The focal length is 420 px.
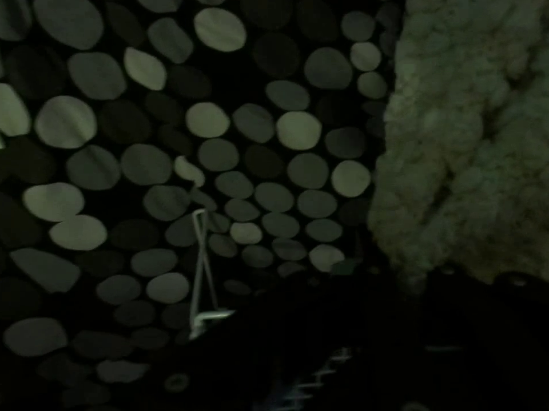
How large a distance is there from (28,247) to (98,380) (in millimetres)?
305

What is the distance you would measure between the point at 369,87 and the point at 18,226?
16.74 inches

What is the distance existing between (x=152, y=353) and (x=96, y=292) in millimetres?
151

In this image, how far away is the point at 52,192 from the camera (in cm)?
48.0

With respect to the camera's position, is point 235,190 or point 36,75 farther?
point 235,190

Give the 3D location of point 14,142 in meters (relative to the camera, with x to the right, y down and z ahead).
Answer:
(-0.258, -0.063, 0.440)

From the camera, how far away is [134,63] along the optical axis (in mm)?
402

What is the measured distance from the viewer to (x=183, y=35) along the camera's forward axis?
0.379 m

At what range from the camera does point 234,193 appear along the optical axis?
0.498m

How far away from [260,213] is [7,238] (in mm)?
300

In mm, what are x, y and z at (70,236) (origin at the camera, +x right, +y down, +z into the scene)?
(-242, 37, 521)

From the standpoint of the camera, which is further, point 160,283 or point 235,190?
point 160,283

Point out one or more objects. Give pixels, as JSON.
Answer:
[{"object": "fleece", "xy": [526, 132]}]

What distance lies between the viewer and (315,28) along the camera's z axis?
14.44 inches

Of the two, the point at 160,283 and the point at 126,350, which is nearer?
the point at 160,283

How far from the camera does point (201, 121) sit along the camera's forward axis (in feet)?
1.440

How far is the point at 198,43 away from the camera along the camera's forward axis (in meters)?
0.384

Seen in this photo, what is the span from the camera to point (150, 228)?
532 millimetres
